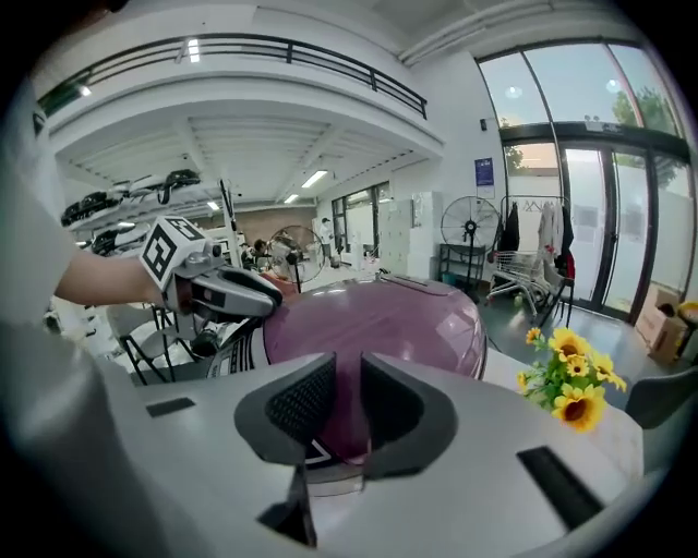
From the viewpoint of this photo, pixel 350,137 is 93.0 in away.
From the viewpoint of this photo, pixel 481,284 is 96.5 in away.
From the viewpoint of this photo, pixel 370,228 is 193.1 in away.
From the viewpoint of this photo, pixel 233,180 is 132.9 in away.
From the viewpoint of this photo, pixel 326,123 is 74.8 in away.
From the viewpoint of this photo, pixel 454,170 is 94.5 in away.
